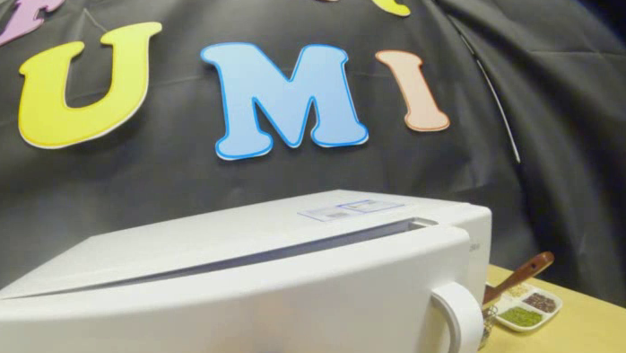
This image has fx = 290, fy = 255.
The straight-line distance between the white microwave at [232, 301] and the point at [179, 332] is 3.2 cm.
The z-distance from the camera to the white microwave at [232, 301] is 11.1 cm.
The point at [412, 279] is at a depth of 14.8 cm.
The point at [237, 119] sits 55.9 cm from the camera.
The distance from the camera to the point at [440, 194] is 73.0 cm.
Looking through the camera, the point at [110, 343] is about 8.7 cm away.
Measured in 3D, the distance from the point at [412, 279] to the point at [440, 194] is 65.1 cm.
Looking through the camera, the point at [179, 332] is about 10.1 cm away.
